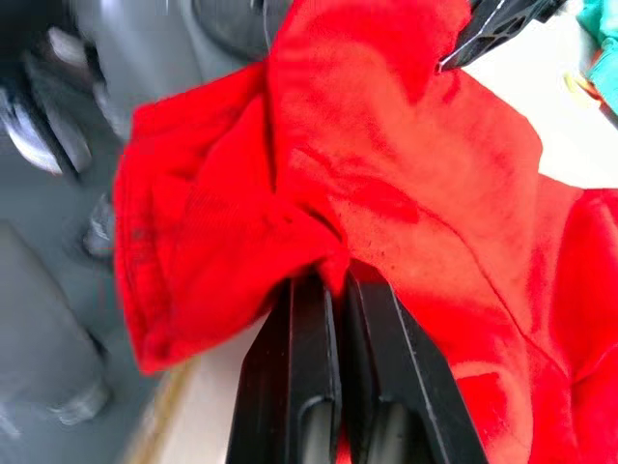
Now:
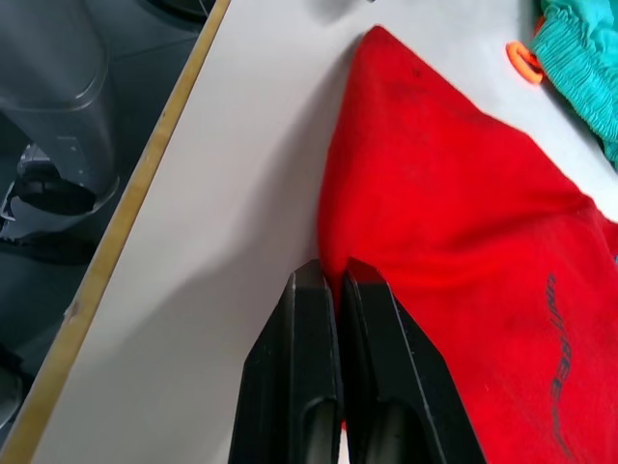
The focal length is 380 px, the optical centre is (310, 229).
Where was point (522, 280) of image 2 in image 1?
[557, 245]
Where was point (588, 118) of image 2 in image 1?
out of view
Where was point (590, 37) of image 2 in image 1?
out of view
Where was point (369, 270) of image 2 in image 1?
on the gripper
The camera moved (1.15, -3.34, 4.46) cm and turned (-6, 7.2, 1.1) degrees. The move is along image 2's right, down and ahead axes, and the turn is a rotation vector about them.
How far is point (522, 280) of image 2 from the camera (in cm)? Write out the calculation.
Match in image 1: (557, 245)
Lens distortion: small
Corrected for the turn = (557, 245) rotated by (6, -7.2, -1.1) degrees = (494, 201)
Disparity in y = 201 - 280 = -79 px
Pixels from centre = 201 - 229 = -28 px
Depth = (focal length * move down - pixels from centre * move ahead) / disparity = (380 * (-3.34) - (-28) * 4.46) / (-79) = (-1269.2 - (-124.88)) / (-79) = -1144.32 / (-79) = 14.5 cm
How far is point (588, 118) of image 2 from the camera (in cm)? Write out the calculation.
Match in image 1: out of view, so can't triangulate
Estimated depth: about 28.0 cm
